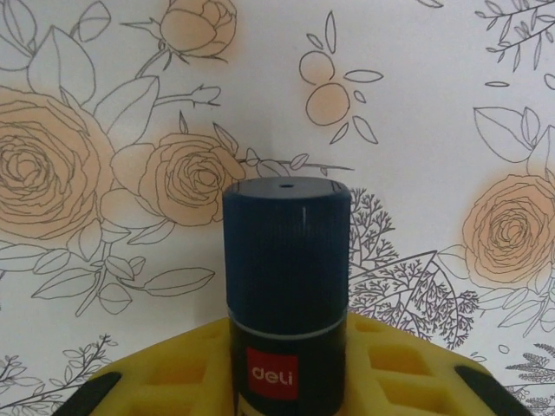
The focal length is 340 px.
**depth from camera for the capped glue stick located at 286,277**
0.058 m

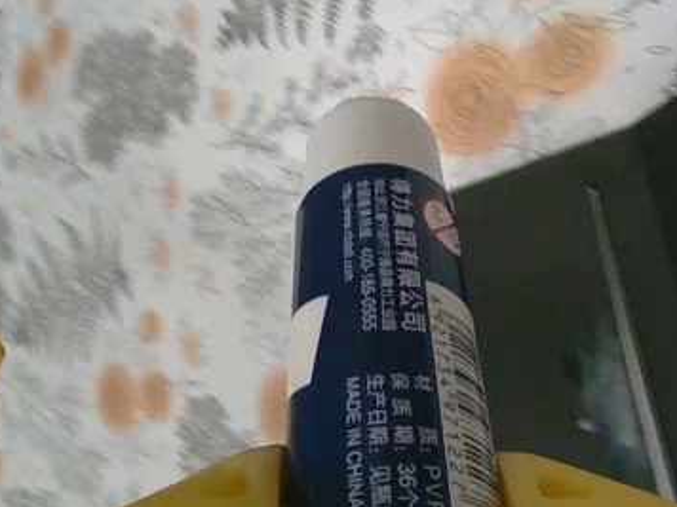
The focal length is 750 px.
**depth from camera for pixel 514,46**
0.279 m

